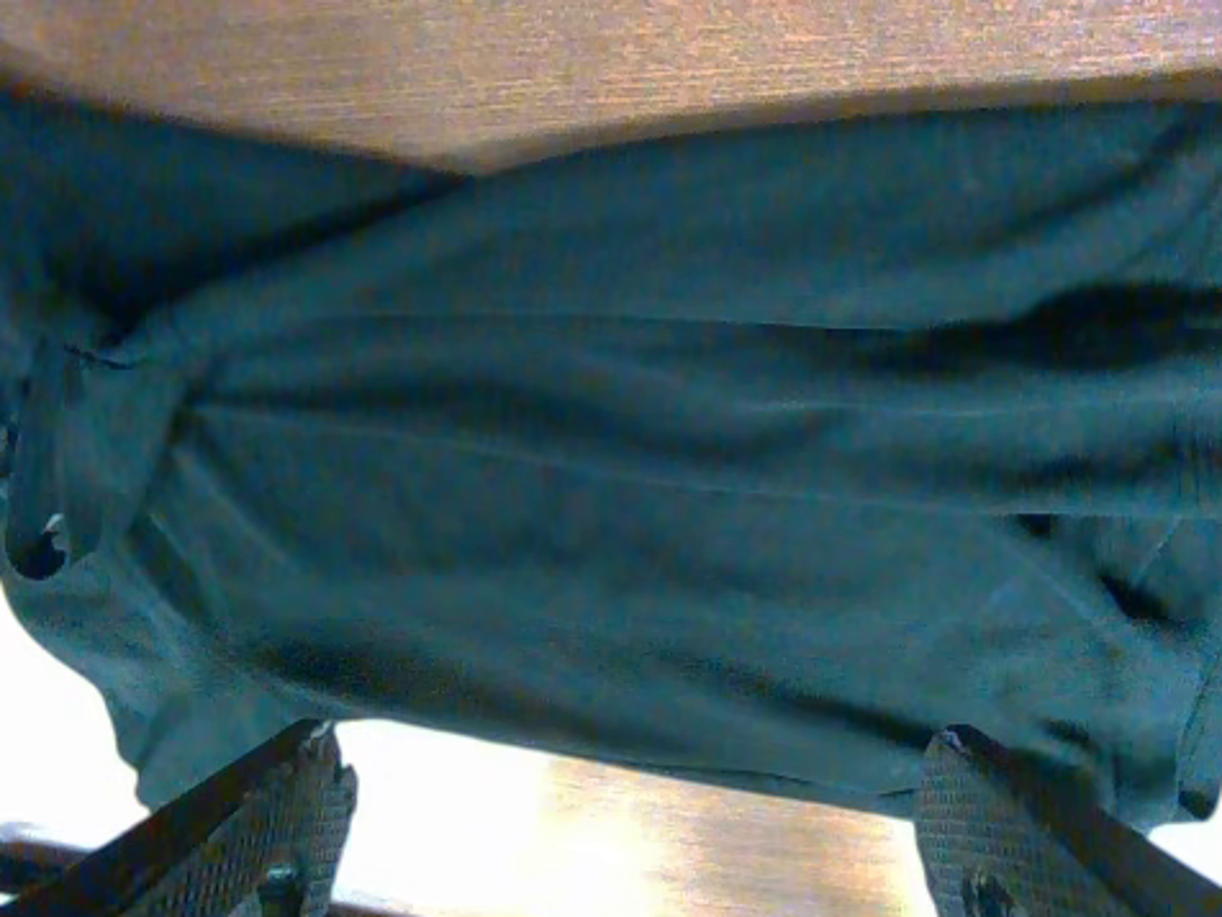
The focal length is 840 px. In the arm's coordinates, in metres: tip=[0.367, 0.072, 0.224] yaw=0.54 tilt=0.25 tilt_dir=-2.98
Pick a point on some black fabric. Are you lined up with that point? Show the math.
Black fabric: pixel (676, 458)
Spot straight below the gripper: (777, 361)
Offset right in the picture: about -0.035 m
Offset up in the picture: about -0.042 m
Picture right, in the arm's axes = (cos(yaw), sin(yaw)) = (cos(0.54), sin(0.54)) = (0.858, 0.514)
Picture up, in the arm's axes = (-sin(yaw), cos(yaw)) = (-0.514, 0.858)
Move = offset right * picture right + offset up * picture up = -0.035 * (0.858, 0.514) + (-0.042) * (-0.514, 0.858) = (-0.008, -0.054) m
Goal = tip + move = (0.367, 0.072) + (-0.008, -0.054) = (0.359, 0.018) m
Distance to move = sqrt((-0.008)^2 + (-0.054)^2) = 0.055 m
Lined up (within 0.02 m)? 0.055 >= 0.02, so no
